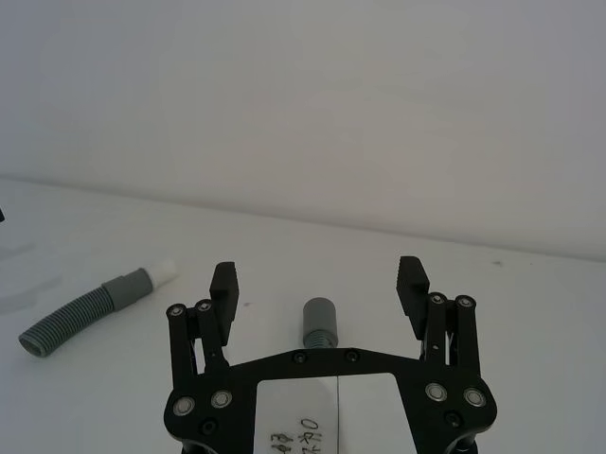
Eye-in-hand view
is the camera less than 0.2 meters away from pixel (142,115)
Nope

Say the depth of pixel (483,252).
Close to 0.427 meters.

Pixel (43,141) is how far from pixel (483,252)?
About 0.594 meters apart.

need distance pixel (73,399) to pixel (142,115)
Approximately 0.331 meters.

How far is pixel (73,399) from where the picture was taken?
That's 0.268 meters.

